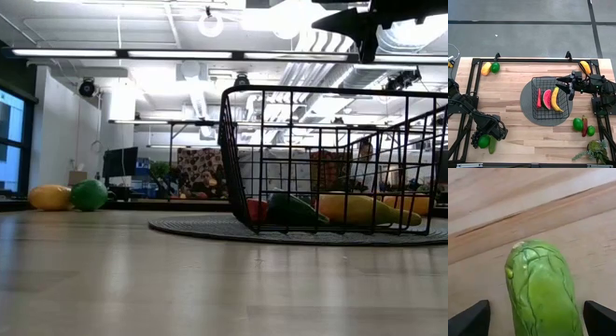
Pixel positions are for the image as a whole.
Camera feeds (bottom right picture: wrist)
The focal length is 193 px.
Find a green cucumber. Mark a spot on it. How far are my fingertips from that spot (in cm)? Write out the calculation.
Where the fingertips would meet: at (541, 310), depth ≈ 11.0 cm
Green cucumber: at (543, 323), depth ≈ 8.4 cm
Forward = object depth - fingertip depth = 8.4 - 11.0 = -2.6 cm
Right of the fingertips ≈ -0.1 cm
Down from the fingertips ≈ 0.1 cm
Distance = sqrt(forward^2 + right^2 + down^2) = sqrt((-2.6)^2 + (-0.1)^2 + 0.1^2) = 2.6 cm
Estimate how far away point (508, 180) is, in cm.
7.9
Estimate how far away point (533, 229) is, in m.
0.09
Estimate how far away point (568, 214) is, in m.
0.09
